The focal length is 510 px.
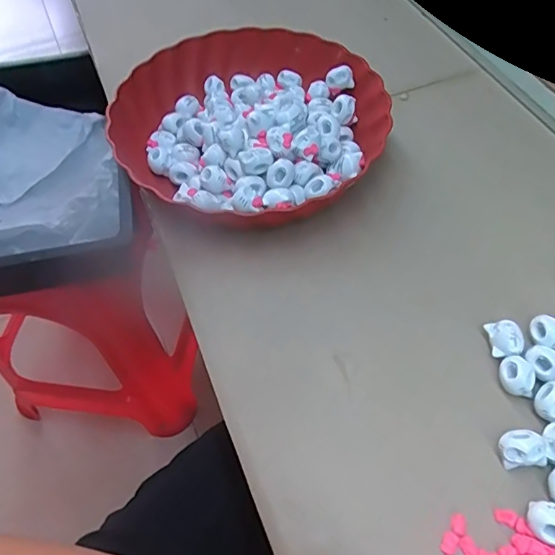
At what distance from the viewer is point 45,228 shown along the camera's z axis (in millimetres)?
737

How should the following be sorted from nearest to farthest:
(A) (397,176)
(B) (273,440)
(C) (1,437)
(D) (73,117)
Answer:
(B) (273,440), (A) (397,176), (D) (73,117), (C) (1,437)

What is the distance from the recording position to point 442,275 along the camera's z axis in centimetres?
40.5

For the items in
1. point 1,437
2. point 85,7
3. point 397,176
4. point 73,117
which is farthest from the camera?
point 1,437

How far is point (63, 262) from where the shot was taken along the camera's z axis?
2.333 feet

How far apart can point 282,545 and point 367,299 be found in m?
0.18

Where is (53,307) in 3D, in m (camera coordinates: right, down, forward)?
(-0.354, 0.047, 0.801)

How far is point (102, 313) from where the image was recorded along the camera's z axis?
85.4cm

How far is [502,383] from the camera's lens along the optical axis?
33.8cm

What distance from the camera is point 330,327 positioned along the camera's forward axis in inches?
14.88

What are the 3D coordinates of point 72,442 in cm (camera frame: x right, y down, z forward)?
(-44.2, 35.5, 109.0)

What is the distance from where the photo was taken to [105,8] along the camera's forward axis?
0.69m

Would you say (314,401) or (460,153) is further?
(460,153)

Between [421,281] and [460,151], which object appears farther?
[460,151]

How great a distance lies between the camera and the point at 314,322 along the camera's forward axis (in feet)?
1.24

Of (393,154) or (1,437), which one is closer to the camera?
(393,154)

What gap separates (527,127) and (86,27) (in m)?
0.55

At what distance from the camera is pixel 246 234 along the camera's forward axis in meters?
0.40

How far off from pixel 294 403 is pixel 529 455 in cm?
14.8

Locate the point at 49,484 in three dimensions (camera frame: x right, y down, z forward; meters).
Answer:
(-0.479, 0.435, 1.063)

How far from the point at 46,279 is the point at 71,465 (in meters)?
0.54

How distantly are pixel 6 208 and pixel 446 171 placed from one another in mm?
661

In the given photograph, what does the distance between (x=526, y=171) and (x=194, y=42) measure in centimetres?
34.5
